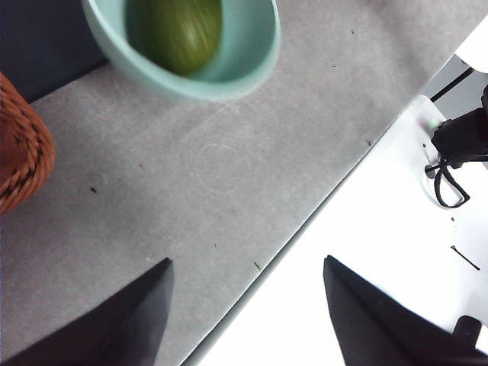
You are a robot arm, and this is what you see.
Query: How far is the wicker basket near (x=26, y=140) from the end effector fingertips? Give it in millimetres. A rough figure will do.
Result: That's about 181 millimetres.
